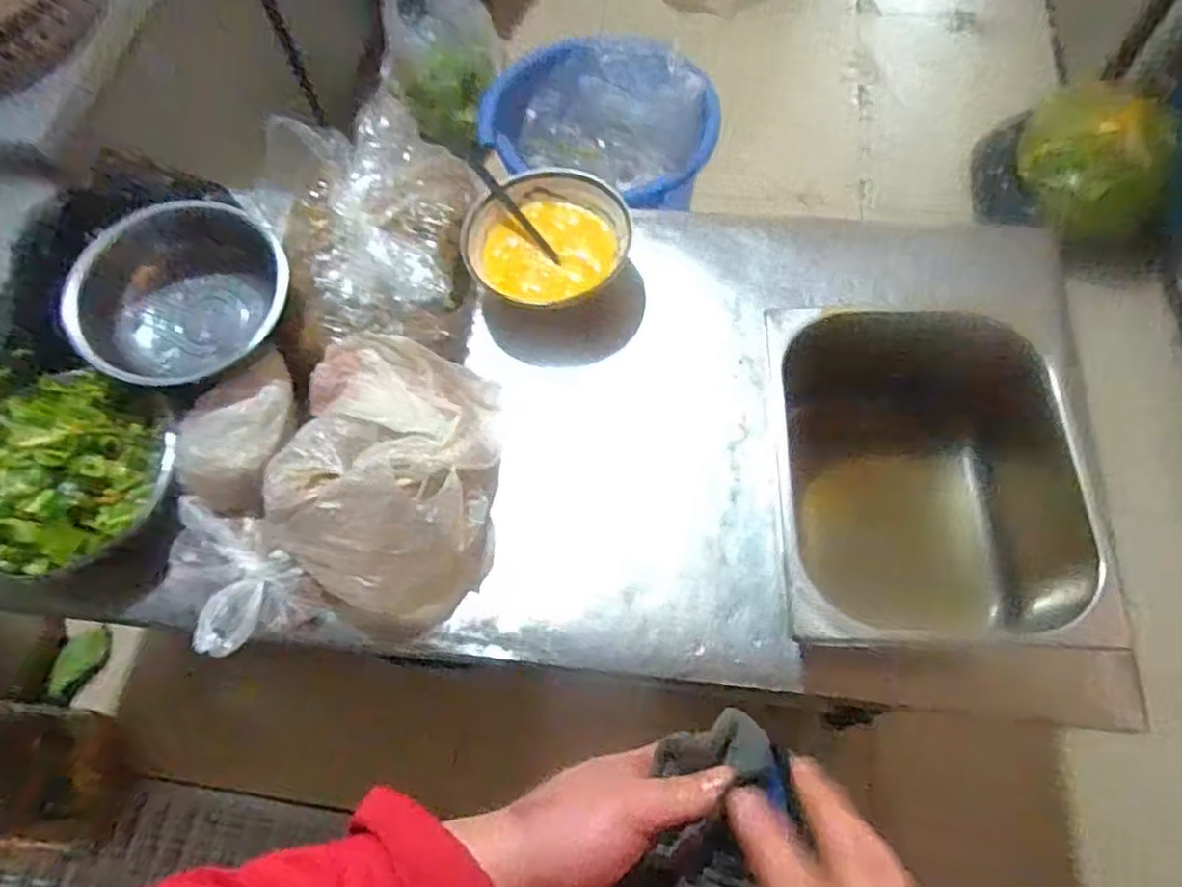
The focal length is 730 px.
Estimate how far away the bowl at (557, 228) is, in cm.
91.0
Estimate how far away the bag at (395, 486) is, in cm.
77.4
